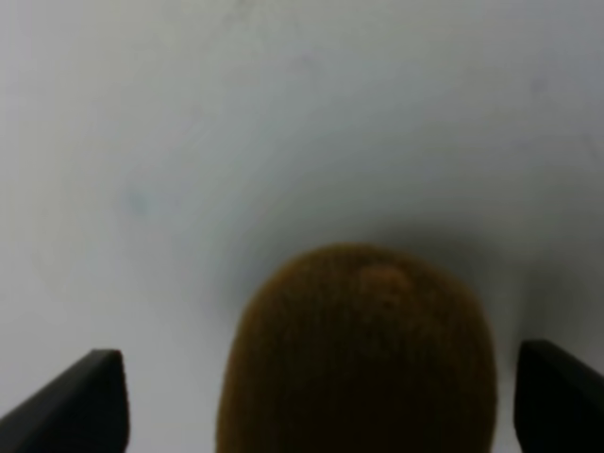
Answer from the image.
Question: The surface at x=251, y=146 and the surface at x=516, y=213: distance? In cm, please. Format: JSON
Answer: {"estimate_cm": 6.3}

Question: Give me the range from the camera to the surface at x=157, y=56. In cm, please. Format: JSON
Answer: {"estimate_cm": 13.3}

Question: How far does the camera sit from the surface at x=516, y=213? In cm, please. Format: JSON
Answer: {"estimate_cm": 12.9}

